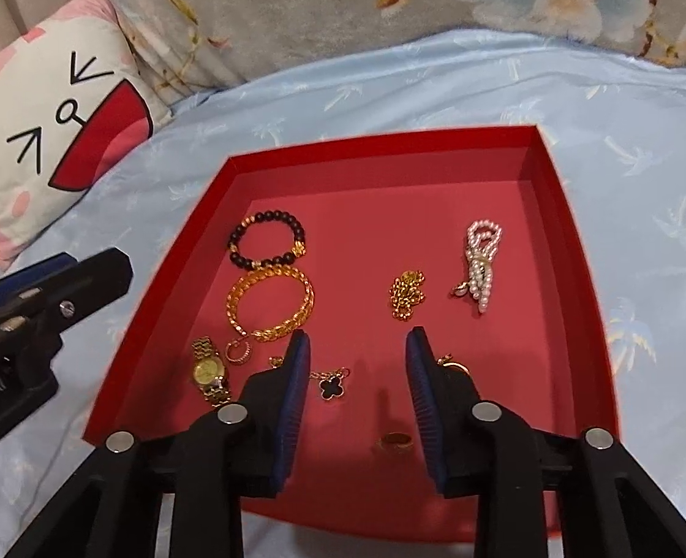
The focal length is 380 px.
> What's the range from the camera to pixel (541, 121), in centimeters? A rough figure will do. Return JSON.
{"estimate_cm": 26}
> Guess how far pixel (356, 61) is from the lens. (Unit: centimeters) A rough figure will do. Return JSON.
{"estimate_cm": 39}
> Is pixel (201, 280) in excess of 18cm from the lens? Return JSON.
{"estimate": true}
